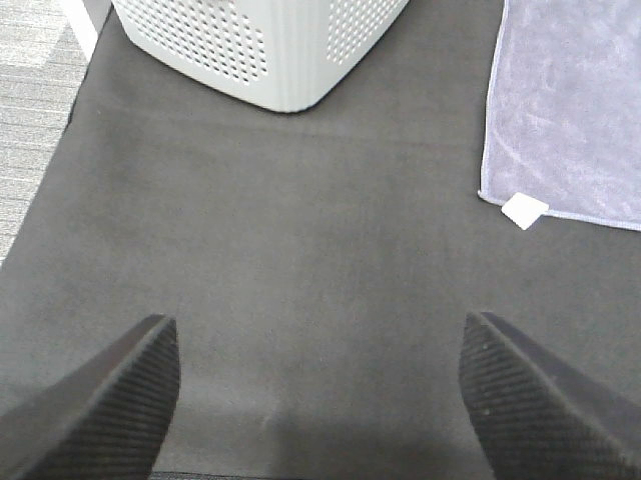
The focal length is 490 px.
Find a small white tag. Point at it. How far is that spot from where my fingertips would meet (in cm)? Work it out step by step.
Where the fingertips would meet: pixel (318, 347), depth ≈ 12.1 cm
Small white tag: pixel (524, 209), depth ≈ 42.4 cm
Ahead = object depth − fingertip depth = 42.4 − 12.1 = 30.3 cm
Right of the fingertips ≈ 17.5 cm
Down from the fingertips ≈ -3.9 cm
Total distance = √(ahead² + right² + down²) = √(30.3² + 17.5² + (-3.9)²) = 35.2 cm
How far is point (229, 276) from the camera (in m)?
0.387
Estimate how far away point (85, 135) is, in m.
0.456
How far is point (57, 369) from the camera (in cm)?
34.7
